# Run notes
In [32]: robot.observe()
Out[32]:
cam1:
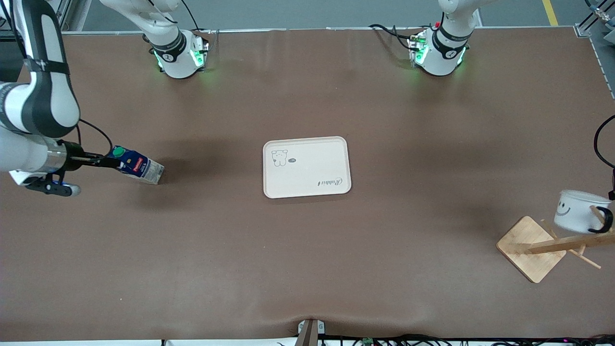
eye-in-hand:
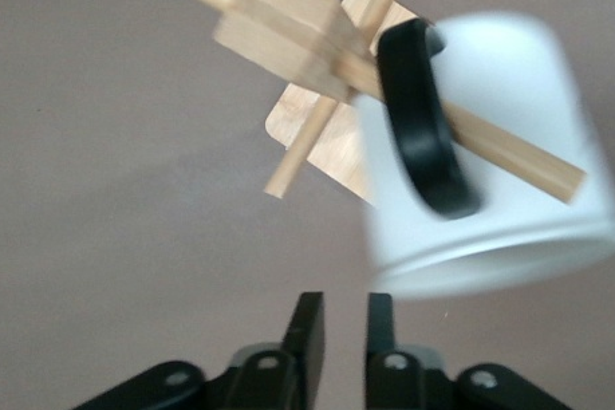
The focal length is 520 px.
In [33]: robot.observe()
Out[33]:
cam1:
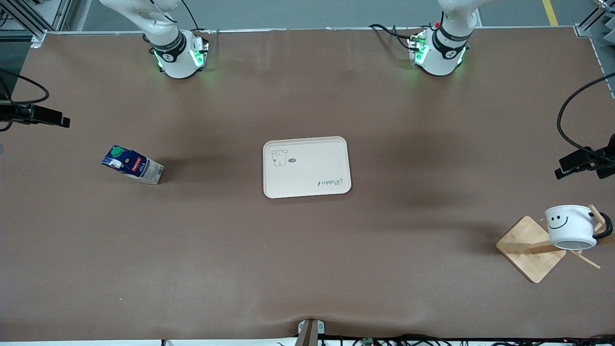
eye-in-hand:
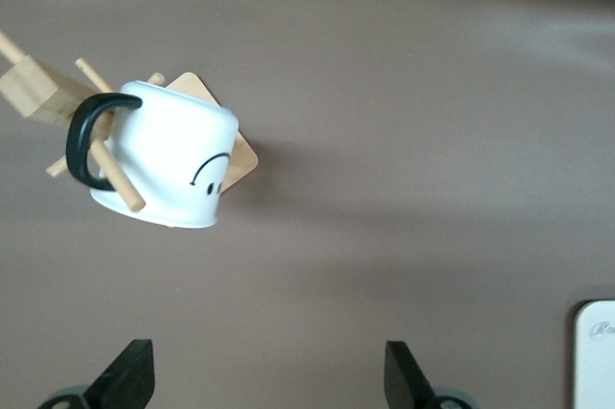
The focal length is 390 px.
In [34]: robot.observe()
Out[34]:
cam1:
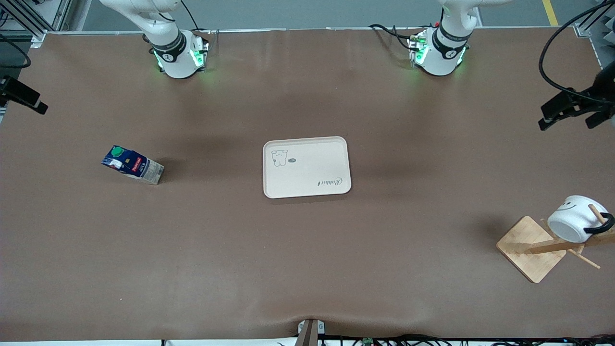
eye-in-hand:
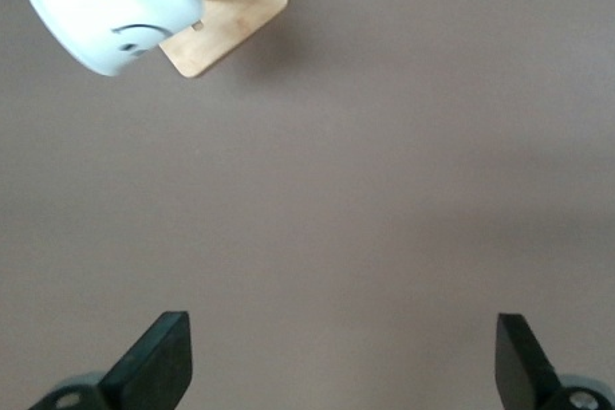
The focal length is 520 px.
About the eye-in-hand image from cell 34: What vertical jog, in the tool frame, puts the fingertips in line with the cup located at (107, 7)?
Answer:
On the wrist cam picture, the cup located at (107, 7) is away from where the fingers aim, vertically, by 13.5 centimetres up.
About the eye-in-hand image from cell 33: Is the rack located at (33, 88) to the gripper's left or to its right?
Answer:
Relative to the end effector, the rack located at (33, 88) falls on the left.
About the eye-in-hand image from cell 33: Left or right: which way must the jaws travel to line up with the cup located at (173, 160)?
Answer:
Relative to the gripper, the cup located at (173, 160) is on the left.
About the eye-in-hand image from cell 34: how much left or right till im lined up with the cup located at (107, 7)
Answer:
Compared with the fingertips, the cup located at (107, 7) sits off to the side by 16.1 centimetres to the left.
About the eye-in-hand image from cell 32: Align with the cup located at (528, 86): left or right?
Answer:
The cup located at (528, 86) is positioned to the gripper's right.
